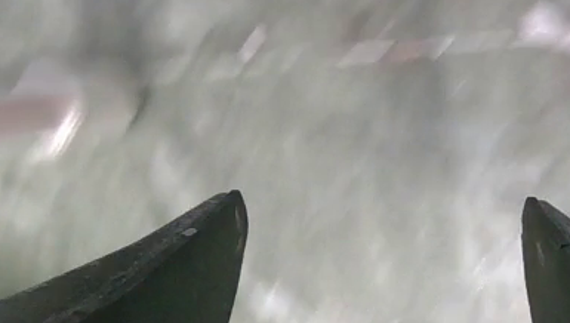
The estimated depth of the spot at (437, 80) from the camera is 26.4 cm.
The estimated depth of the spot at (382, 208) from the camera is 28.4 cm.
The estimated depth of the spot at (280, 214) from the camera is 30.4 cm.
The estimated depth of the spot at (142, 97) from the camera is 31.9 cm.
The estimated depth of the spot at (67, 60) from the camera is 33.3 cm.
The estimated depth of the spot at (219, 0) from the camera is 29.7 cm.
